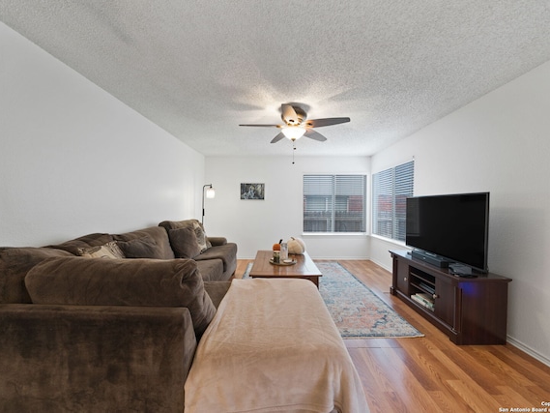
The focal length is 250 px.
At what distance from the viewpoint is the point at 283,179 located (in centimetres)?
588

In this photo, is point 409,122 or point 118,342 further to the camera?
point 409,122

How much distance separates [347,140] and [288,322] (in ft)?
12.4

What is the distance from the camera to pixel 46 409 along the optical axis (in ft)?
3.42

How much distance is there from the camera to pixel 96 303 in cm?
108

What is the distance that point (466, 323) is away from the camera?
226cm

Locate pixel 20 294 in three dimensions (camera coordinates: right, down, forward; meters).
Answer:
(-1.20, 0.42, 1.16)

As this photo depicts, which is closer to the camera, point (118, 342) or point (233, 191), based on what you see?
point (118, 342)

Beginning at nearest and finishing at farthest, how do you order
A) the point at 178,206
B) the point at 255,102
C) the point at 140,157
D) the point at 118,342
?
the point at 118,342 < the point at 255,102 < the point at 140,157 < the point at 178,206

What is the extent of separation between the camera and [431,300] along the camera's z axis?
2.78m

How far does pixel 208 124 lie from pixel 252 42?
1.97 metres

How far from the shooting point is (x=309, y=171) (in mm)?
5869

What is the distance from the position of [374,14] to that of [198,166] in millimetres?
4623

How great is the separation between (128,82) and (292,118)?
1669 millimetres

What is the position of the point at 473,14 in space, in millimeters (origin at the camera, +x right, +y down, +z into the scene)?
(1217, -1176, 1536)

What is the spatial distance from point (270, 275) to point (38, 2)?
8.72 ft

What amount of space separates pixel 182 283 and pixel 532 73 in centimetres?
321

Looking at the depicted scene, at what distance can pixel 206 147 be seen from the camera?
5.01 meters

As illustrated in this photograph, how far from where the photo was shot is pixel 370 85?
243 centimetres

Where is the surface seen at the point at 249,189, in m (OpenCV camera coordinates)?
(-0.60, -0.41, 5.87)

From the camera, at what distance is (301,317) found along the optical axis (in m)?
1.36

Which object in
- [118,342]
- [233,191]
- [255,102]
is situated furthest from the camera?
[233,191]

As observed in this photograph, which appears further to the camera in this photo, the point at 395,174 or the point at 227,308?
the point at 395,174
